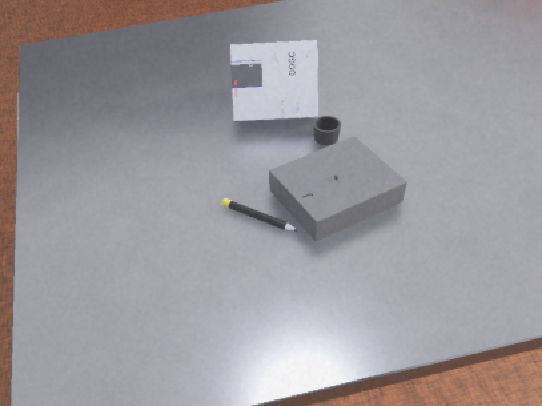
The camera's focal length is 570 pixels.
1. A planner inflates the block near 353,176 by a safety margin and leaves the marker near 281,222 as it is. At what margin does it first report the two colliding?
1.1 cm
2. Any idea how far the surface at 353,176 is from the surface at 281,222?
11.6 cm
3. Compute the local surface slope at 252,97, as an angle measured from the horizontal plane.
53°
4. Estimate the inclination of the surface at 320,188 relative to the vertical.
90°
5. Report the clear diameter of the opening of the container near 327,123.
3.4 cm
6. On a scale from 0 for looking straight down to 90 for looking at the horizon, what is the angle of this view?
46°
